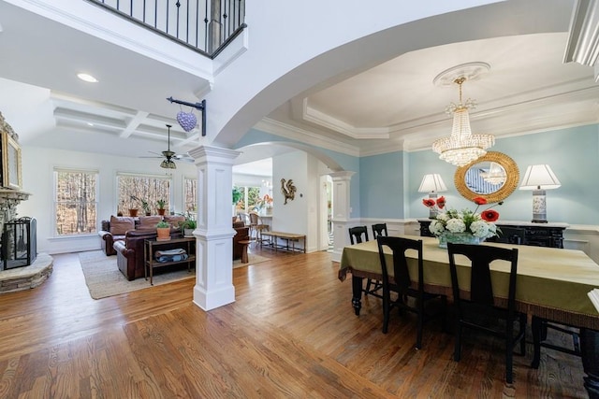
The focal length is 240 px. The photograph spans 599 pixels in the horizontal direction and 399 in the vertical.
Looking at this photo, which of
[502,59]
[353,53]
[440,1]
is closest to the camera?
[440,1]

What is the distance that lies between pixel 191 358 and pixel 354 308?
1.77 m

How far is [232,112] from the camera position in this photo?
8.06ft

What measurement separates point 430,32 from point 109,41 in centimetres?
237

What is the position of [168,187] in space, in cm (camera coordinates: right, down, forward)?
(-430, -40, 793)

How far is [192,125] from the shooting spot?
8.55 feet

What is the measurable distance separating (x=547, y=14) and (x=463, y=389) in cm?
223

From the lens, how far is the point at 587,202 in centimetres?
347

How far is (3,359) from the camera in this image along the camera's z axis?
78.6 inches

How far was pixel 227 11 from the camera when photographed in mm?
3250

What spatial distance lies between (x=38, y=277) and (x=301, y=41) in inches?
207

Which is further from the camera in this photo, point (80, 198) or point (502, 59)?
point (80, 198)

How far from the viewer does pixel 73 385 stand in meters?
1.71

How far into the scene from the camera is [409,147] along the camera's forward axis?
16.7 ft

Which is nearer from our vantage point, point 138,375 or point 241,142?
point 138,375

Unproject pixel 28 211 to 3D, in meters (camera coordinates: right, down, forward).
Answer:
(-6.46, 0.29, 5.75)

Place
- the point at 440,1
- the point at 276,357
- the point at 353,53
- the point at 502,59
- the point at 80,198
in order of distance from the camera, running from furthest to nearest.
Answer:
the point at 80,198 > the point at 502,59 > the point at 276,357 > the point at 353,53 > the point at 440,1

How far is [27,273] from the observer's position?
12.1 ft

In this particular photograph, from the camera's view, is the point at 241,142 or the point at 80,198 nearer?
the point at 241,142

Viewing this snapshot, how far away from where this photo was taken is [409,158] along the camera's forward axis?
17.0 feet

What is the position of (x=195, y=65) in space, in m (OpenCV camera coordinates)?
(-1.10, -1.41, 2.54)

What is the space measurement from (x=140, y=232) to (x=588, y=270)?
5361mm

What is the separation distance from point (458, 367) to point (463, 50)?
283 centimetres
